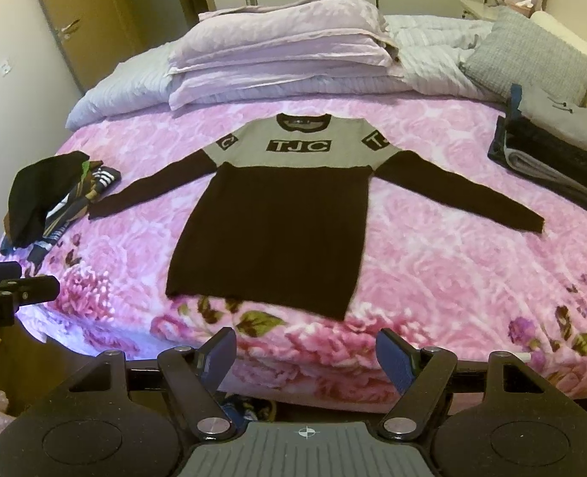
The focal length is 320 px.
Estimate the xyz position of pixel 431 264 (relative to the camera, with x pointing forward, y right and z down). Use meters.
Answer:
(0.529, 0.246, 0.044)

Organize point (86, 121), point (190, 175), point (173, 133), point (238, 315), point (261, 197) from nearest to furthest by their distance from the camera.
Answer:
point (238, 315) → point (261, 197) → point (190, 175) → point (173, 133) → point (86, 121)

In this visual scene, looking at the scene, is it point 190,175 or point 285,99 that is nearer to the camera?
point 190,175

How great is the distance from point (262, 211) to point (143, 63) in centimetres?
110.2

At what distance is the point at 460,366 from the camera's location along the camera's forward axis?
0.079 metres

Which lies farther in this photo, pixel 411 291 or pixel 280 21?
pixel 280 21

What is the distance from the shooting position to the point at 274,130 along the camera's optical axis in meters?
0.854

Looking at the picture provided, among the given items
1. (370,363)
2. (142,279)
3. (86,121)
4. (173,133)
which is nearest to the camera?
(370,363)

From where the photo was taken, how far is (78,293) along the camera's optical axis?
1.973 feet

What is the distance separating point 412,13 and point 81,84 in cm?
242.7

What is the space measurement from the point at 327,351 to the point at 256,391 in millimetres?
232

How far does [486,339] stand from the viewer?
0.428 metres

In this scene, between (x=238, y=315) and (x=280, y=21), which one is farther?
(x=280, y=21)

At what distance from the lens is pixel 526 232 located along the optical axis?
53.2 cm

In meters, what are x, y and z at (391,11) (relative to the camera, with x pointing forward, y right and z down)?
(1.788, 0.678, -1.653)

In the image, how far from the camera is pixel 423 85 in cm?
84.3

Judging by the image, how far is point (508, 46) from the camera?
2.262 ft

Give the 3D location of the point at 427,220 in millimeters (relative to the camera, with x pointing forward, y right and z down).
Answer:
(593, 266, -38)

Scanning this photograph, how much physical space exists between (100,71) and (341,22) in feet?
6.635

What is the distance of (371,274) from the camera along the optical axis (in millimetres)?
534

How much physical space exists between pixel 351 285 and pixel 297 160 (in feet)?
1.223

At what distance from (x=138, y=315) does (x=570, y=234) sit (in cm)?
92.8

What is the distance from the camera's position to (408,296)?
19.49 inches
